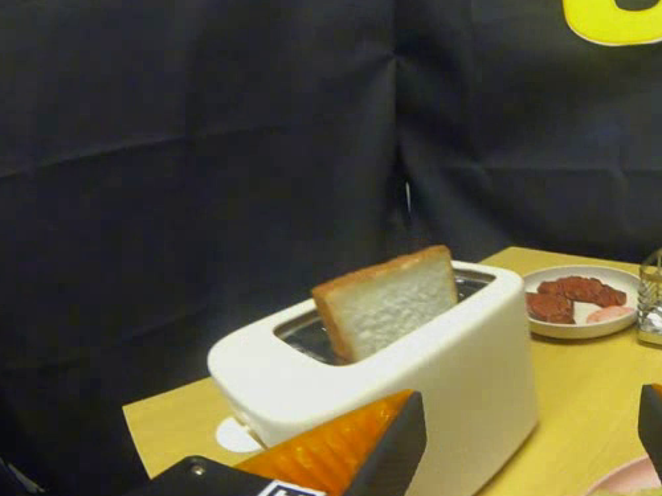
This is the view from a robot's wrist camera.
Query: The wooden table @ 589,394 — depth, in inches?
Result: 13.6 inches.
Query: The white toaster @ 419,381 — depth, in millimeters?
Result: 213 millimeters.
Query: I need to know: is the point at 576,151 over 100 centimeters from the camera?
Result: No.
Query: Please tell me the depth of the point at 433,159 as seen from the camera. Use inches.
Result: 40.9 inches.
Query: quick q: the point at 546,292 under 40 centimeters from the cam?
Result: No.
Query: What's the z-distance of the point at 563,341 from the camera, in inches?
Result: 17.9 inches.
